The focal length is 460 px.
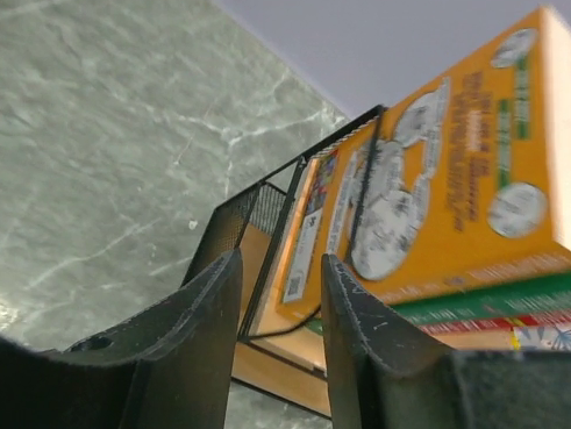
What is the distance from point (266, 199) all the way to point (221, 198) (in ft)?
0.321

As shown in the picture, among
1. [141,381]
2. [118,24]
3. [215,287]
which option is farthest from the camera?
[118,24]

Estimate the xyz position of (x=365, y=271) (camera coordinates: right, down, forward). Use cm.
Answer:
(4.3, 3.0, 24.0)

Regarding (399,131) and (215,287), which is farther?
(399,131)

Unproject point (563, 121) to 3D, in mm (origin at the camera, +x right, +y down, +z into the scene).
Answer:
(115, -39, 184)

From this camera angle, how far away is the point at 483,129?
0.678ft

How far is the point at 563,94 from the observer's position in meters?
0.191

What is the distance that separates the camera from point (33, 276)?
15.00 inches

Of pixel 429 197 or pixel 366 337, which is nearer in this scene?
pixel 366 337

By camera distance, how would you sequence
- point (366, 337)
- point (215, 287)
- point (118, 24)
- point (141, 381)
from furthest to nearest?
point (118, 24) > point (215, 287) > point (366, 337) > point (141, 381)

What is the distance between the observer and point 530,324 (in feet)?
0.705

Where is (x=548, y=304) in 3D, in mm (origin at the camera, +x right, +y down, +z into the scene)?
(113, 39, 192)

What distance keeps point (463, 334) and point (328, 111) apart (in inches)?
17.61

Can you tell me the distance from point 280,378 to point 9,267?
0.892ft

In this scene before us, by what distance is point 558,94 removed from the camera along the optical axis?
188 mm

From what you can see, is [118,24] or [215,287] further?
[118,24]

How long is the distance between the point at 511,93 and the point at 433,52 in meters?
0.368

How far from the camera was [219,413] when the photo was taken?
11.4 centimetres

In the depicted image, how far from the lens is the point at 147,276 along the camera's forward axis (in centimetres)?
43.5

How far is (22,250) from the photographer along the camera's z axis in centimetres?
38.1

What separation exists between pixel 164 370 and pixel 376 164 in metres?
0.226

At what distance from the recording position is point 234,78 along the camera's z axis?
55.7cm

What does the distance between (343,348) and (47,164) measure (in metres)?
0.401
